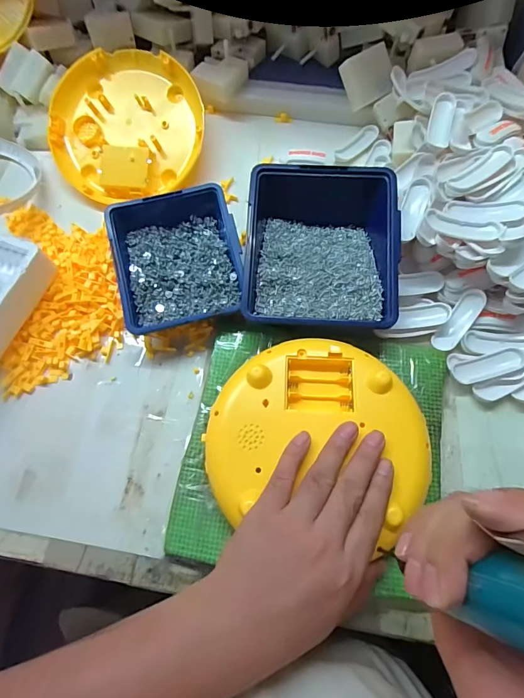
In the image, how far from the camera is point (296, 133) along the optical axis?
1.631 ft

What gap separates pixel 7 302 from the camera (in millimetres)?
359

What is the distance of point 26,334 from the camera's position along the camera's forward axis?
0.386m

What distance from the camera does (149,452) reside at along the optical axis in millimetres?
348

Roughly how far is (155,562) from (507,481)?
1.046 ft

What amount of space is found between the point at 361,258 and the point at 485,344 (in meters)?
0.152

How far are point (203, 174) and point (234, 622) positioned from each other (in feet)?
1.504

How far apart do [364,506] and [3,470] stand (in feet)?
1.065

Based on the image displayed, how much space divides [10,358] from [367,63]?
52.4cm

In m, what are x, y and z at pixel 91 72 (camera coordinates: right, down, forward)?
(-0.207, -0.336, 0.450)

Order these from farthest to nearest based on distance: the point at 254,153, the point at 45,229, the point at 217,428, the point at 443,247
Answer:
the point at 254,153, the point at 45,229, the point at 443,247, the point at 217,428

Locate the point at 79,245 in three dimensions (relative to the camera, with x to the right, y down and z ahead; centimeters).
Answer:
(-20.9, -11.8, 42.4)

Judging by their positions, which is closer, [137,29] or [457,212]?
[457,212]

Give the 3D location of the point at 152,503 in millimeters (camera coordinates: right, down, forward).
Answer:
(-98, 139, 332)

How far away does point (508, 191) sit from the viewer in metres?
0.360

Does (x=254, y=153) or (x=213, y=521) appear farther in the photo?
(x=254, y=153)

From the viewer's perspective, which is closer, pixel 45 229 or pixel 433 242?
pixel 433 242

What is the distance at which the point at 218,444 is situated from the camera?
0.304 m

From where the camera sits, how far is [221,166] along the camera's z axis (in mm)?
472

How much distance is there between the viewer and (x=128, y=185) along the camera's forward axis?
447 millimetres

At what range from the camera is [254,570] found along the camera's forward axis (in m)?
0.236

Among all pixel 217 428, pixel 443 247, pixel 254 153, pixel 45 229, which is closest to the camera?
pixel 217 428

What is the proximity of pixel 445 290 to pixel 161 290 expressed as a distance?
0.962ft
